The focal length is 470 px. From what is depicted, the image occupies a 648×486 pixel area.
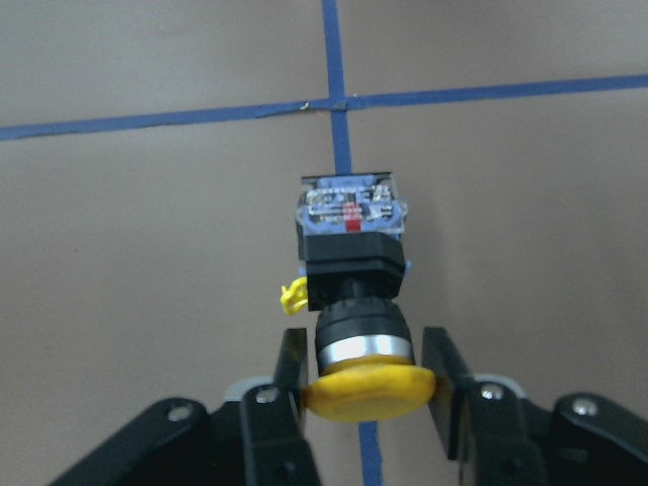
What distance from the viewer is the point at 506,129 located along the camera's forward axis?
0.281 m

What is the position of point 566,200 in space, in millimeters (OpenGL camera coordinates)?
(130, 23, -263)

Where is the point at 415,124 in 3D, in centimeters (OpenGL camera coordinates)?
(5.0, 7.0, -28.4)

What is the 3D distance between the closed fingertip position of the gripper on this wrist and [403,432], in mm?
81

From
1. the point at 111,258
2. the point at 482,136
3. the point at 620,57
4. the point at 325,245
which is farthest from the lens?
the point at 620,57

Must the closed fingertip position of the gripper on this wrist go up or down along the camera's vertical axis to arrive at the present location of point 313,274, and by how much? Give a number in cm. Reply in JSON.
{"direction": "up", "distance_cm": 2.8}

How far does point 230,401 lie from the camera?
0.376ft

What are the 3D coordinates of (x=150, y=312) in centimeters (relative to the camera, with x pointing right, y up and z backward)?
(-9.3, -3.6, -24.3)

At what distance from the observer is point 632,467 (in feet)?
0.285

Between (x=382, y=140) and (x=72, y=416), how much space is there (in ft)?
0.713

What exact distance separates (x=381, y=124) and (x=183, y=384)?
7.13 inches

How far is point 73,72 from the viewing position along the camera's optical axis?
303 millimetres

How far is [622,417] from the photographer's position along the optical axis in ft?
0.336

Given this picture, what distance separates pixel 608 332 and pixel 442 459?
10.4cm

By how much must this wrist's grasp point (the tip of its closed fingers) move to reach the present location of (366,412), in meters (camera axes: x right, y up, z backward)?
(-0.002, -0.011, 0.021)

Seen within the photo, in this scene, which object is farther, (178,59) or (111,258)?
(178,59)

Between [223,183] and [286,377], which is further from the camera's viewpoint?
[223,183]

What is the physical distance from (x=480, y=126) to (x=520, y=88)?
4.0 centimetres

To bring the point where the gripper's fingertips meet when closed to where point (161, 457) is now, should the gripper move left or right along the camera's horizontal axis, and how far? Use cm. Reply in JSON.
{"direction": "left", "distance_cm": 4.5}

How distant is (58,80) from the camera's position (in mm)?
300

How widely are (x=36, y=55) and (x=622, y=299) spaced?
380 millimetres

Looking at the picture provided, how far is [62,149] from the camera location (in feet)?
0.922

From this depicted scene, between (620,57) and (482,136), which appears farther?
(620,57)

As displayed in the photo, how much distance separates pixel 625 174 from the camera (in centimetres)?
26.8

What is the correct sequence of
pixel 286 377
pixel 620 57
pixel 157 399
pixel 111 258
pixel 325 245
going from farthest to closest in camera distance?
pixel 620 57 → pixel 111 258 → pixel 157 399 → pixel 325 245 → pixel 286 377

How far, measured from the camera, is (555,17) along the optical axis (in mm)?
314

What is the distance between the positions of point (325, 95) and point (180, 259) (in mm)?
132
